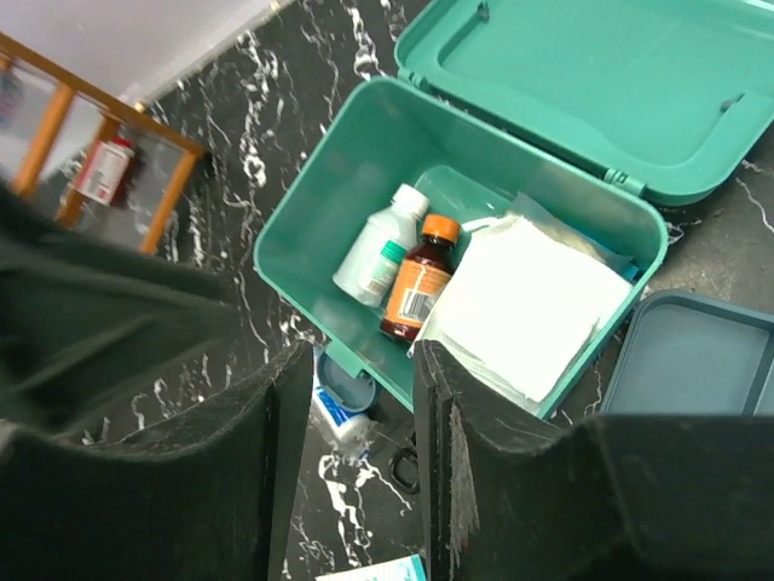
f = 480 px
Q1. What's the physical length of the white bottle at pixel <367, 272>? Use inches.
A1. 3.9 inches or so.

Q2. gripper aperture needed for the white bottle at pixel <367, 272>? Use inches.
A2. Best guess: 1.5 inches.

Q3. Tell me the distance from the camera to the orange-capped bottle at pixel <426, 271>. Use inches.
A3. The depth is 14.1 inches.

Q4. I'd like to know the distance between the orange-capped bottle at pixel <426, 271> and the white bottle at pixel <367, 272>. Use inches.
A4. Best guess: 2.0 inches.

